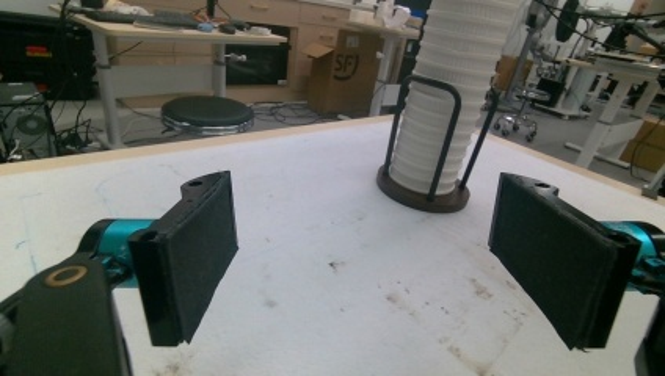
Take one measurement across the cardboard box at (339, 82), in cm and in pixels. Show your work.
Actual size: about 59.8 cm
Edge pixels: (338, 111), (342, 30)
Size in pixels = sqrt((342 - 338)^2 + (111 - 30)^2) = 81 px
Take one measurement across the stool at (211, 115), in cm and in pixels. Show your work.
Actual size: about 29.7 cm
Edge pixels: (162, 115), (253, 115)
Size in pixels = 253 - 162 = 91 px
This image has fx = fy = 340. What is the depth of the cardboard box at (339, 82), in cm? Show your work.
Depth = focal length * actual size / size in pixels = 340 * 59.8 / 81 = 251.0 cm
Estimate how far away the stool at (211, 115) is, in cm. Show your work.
Depth = focal length * actual size / size in pixels = 340 * 29.7 / 91 = 111.0 cm
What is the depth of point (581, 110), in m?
3.919
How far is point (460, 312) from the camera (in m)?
0.240
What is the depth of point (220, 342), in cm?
19.3
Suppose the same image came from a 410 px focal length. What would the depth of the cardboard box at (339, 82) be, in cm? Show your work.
Depth = focal length * actual size / size in pixels = 410 * 59.8 / 81 = 302.7 cm
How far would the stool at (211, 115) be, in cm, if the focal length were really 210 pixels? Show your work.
Depth = focal length * actual size / size in pixels = 210 * 29.7 / 91 = 68.5 cm
